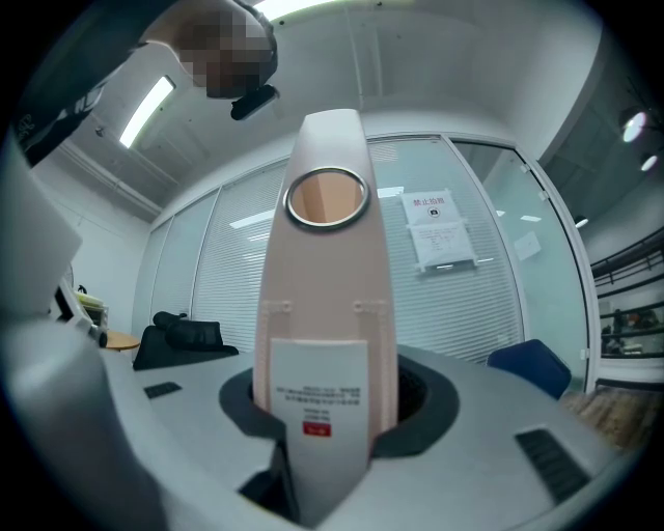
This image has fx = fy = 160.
[INFO] depth of the spot at (x=452, y=152): 89.9 centimeters
[INFO] camera-to-spot at (x=420, y=287) distance: 69.6 centimeters
[INFO] the spot at (x=240, y=155) depth: 149.4 centimeters
[INFO] the spot at (x=353, y=294) range from camera: 7.1 centimeters
[INFO] estimated 3D distance, the spot at (x=306, y=238) to the spot at (x=224, y=140): 303.7 centimeters
[INFO] viewer distance to the spot at (x=463, y=276): 66.0 centimeters
